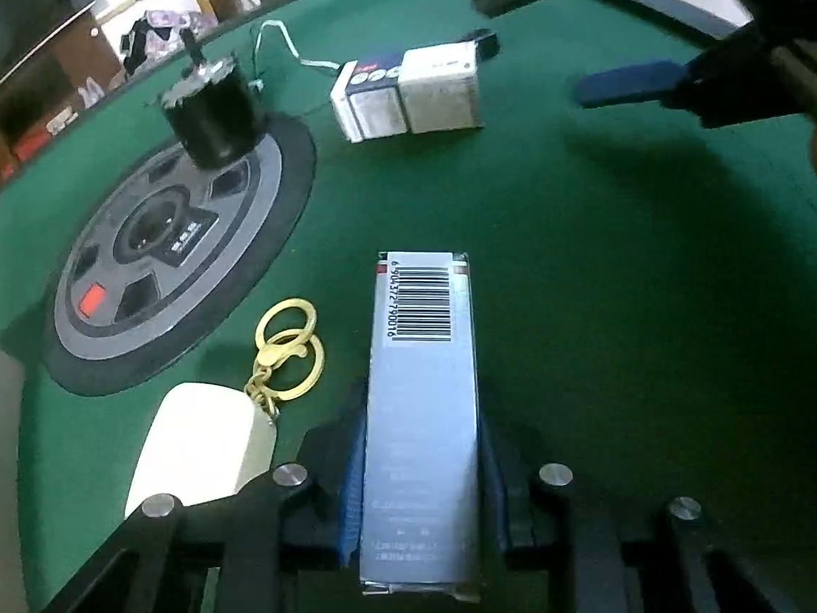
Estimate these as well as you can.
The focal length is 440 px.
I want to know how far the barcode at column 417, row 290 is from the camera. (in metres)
0.122 metres
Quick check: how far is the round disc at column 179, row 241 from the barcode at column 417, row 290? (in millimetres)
170 millimetres
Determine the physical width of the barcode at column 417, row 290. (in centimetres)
1.7 centimetres
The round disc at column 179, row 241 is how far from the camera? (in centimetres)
22.2 centimetres
